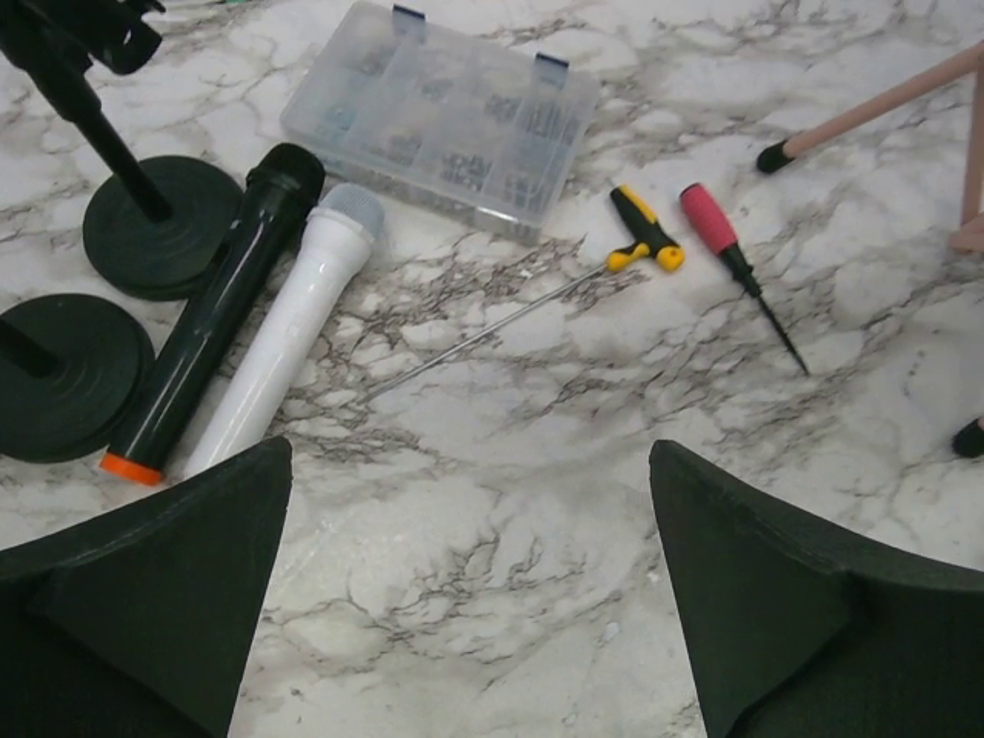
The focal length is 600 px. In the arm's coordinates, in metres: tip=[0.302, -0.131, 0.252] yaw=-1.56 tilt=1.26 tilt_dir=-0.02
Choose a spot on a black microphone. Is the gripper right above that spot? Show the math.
Black microphone: pixel (285, 183)
Spot straight below the gripper: (453, 552)
Error right in the picture ≈ -0.118 m
Error up in the picture ≈ 0.229 m
Picture right, in the arm's axes = (cos(yaw), sin(yaw)) = (cos(-1.56), sin(-1.56)) = (0.011, -1.000)
Picture up, in the arm's axes = (-sin(yaw), cos(yaw)) = (1.000, 0.011)
Move = error right × picture right + error up × picture up = -0.118 × (0.011, -1.000) + 0.229 × (1.000, 0.011) = (0.228, 0.121) m
Goal = tip + move = (0.302, -0.131) + (0.228, 0.121) = (0.530, -0.010) m
Distance to move = √(0.228² + 0.121²) = 0.258 m
Lined up (within 0.02 m)? 0.258 ≥ 0.02, so no
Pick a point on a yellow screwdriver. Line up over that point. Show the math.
Yellow screwdriver: pixel (654, 245)
Spot straight below the gripper: (453, 552)
Error right in the picture ≈ 0.140 m
Error up in the picture ≈ 0.214 m
Picture right, in the arm's axes = (cos(yaw), sin(yaw)) = (cos(-1.56), sin(-1.56)) = (0.011, -1.000)
Picture up, in the arm's axes = (-sin(yaw), cos(yaw)) = (1.000, 0.011)
Move = error right × picture right + error up × picture up = 0.140 × (0.011, -1.000) + 0.214 × (1.000, 0.011) = (0.216, -0.138) m
Goal = tip + move = (0.302, -0.131) + (0.216, -0.138) = (0.518, -0.269) m
Distance to move = √(0.216² + (-0.138)²) = 0.256 m
Lined up to begin with (within 0.02 m)? 0.256 ≥ 0.02, so no
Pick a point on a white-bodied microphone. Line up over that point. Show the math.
White-bodied microphone: pixel (343, 231)
Spot straight below the gripper: (453, 552)
Error right in the picture ≈ -0.077 m
Error up in the picture ≈ 0.195 m
Picture right, in the arm's axes = (cos(yaw), sin(yaw)) = (cos(-1.56), sin(-1.56)) = (0.011, -1.000)
Picture up, in the arm's axes = (-sin(yaw), cos(yaw)) = (1.000, 0.011)
Move = error right × picture right + error up × picture up = -0.077 × (0.011, -1.000) + 0.195 × (1.000, 0.011) = (0.194, 0.079) m
Goal = tip + move = (0.302, -0.131) + (0.194, 0.079) = (0.496, -0.052) m
Distance to move = √(0.194² + 0.079²) = 0.209 m
Lined up to begin with (within 0.02 m)? 0.209 ≥ 0.02, so no
